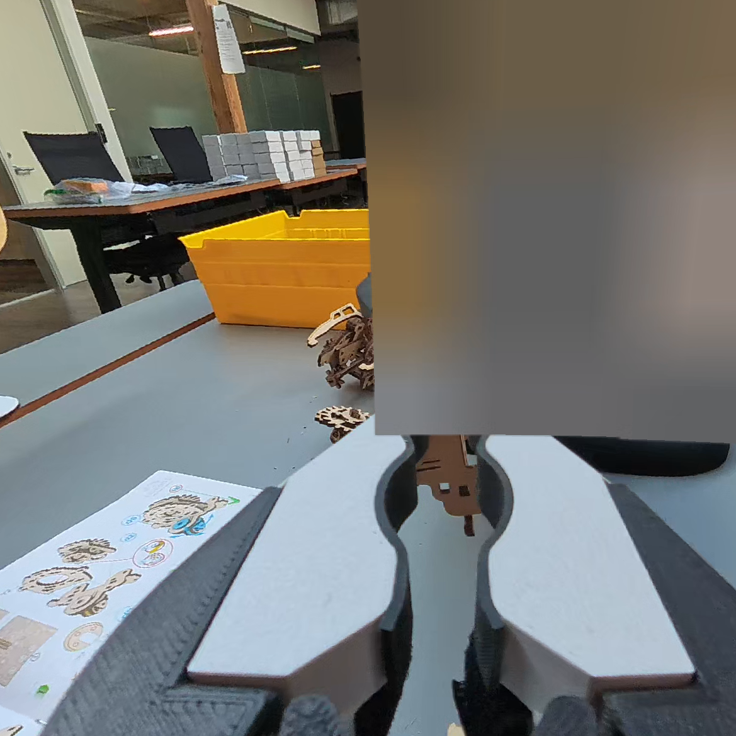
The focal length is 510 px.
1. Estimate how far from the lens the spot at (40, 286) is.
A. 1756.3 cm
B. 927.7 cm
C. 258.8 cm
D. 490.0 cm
D.
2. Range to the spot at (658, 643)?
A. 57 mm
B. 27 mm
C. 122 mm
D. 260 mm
A.
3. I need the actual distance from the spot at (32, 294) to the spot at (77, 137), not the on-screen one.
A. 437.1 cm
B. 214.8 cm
B.
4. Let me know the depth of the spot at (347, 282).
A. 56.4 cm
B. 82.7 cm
A.
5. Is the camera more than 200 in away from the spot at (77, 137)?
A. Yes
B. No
B.
